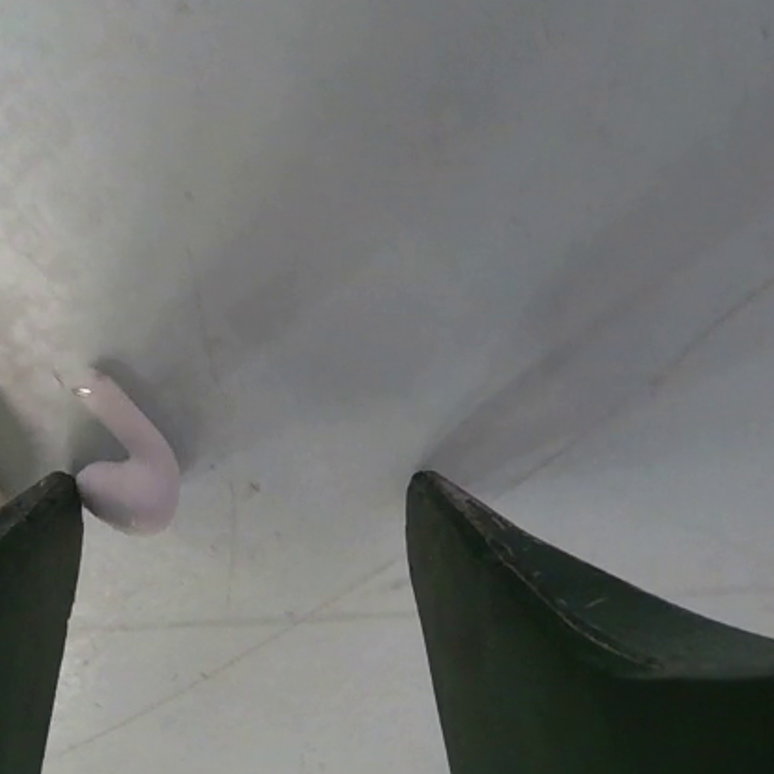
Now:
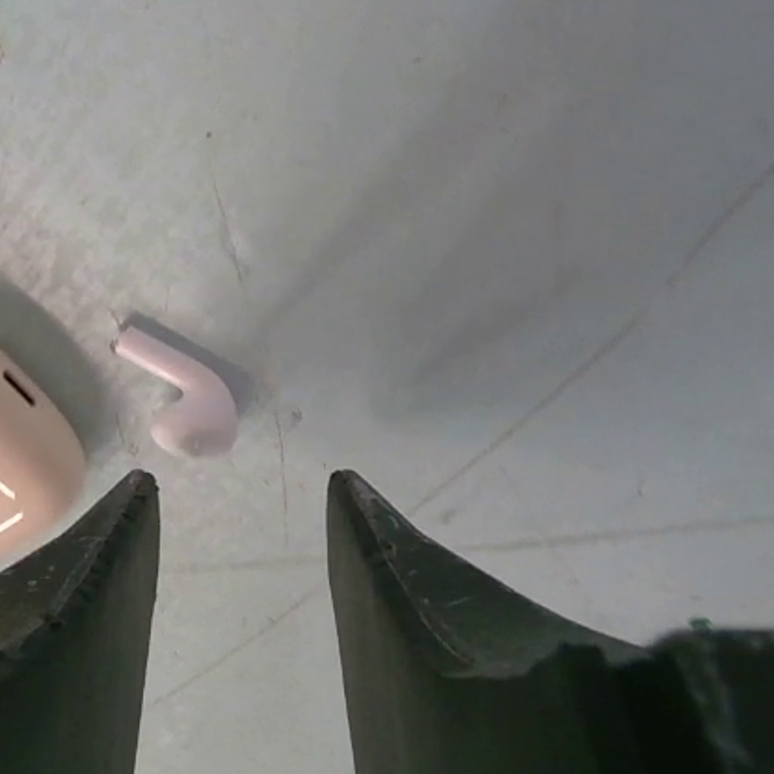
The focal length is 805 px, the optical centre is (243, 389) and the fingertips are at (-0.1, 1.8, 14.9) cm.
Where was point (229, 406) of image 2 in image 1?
[176, 473]
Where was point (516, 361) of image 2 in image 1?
[491, 445]
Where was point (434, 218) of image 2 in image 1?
[429, 301]
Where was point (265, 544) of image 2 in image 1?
[205, 606]
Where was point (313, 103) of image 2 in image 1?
[314, 172]
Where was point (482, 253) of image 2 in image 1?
[474, 339]
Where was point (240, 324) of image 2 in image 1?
[202, 393]
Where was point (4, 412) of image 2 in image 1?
out of view
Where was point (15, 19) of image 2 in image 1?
out of view
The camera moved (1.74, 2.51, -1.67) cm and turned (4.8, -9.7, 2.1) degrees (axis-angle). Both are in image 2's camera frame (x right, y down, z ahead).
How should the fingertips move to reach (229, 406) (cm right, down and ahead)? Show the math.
Same point in image 1: (176, 473)
Lens distortion: small
With the camera's turn undone = (176, 473) rotated by (-4.8, 9.7, -2.1) degrees = (317, 542)
Parallax in y = 542 - 406 = 136 px
Pixels from centre = 542 - 389 = 153 px
Depth = (focal length × move down - pixels from centre × move ahead) / parallax = (805 × 2.51 - 153 × (-1.67)) / 136 = (2020.55 - (-255.51)) / 136 = 2276.06 / 136 = 16.7 cm
Right of the camera = (x - centre x) × depth / focal length = (229 - 243) × 16.7 / 805 = -0.3 cm
Down from the camera = (y - centre y) × depth / focal length = (406 - 389) × 16.7 / 805 = 0.4 cm
From the fingertips = (right, down, depth) - fingertips = (-0.3, 0.4, 16.7) - (-0.1, 1.8, 14.9) = (-0.2, -1.4, 1.8) cm
Would the fingertips close on that exact spot? no
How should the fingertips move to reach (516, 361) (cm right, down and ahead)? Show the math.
Same point in image 1: (491, 445)
Lens distortion: small
With the camera's turn undone = (491, 445) rotated by (-4.8, 9.7, -2.1) degrees = (657, 507)
Parallax in y = 507 - 361 = 146 px
Pixels from centre = 507 - 389 = 118 px
Depth = (focal length × move down - pixels from centre × move ahead) / parallax = (805 × 2.51 - 118 × (-1.67)) / 146 = (2020.55 - (-197.06)) / 146 = 2217.61 / 146 = 15.2 cm
Right of the camera = (x - centre x) × depth / focal length = (516 - 243) × 15.2 / 805 = 5.2 cm
Down from the camera = (y - centre y) × depth / focal length = (361 - 389) × 15.2 / 805 = -0.5 cm
From the fingertips = (right, down, depth) - fingertips = (5.2, -0.5, 15.2) - (-0.1, 1.8, 14.9) = (5.3, -2.3, 0.3) cm
Would the fingertips close on that exact spot? no
